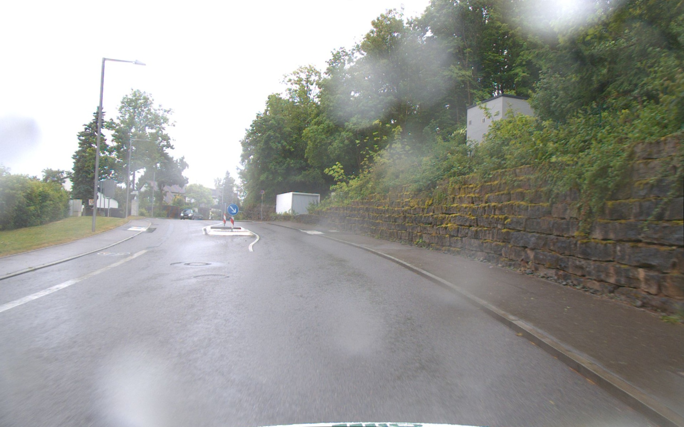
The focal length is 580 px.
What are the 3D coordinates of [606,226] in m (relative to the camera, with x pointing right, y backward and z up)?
(4.77, -10.62, -0.29)

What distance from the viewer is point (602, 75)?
13085 mm

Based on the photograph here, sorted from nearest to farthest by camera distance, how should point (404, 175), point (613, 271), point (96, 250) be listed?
point (613, 271)
point (96, 250)
point (404, 175)

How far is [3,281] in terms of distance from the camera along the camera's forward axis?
11.6 metres

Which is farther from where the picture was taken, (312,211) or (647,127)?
(312,211)

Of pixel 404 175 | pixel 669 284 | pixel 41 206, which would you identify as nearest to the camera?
pixel 669 284

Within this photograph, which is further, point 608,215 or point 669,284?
point 608,215

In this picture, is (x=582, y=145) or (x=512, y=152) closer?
(x=582, y=145)

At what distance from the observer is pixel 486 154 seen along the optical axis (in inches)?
805

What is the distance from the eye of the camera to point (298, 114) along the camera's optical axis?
6612 centimetres

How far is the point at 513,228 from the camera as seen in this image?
15684 millimetres

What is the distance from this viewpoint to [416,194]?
26830mm

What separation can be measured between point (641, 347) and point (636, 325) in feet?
4.88

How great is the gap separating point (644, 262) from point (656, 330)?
228 centimetres

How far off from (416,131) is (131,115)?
116 ft

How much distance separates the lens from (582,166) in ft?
41.7

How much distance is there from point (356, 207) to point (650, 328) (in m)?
29.4

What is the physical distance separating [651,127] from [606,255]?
252 cm

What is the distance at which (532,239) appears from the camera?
46.0 ft

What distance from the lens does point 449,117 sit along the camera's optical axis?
50.0m

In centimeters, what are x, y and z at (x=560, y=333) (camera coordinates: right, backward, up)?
(259, -699, -143)

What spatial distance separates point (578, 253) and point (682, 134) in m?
3.26

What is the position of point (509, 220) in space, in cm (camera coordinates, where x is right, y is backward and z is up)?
(448, -1594, -27)
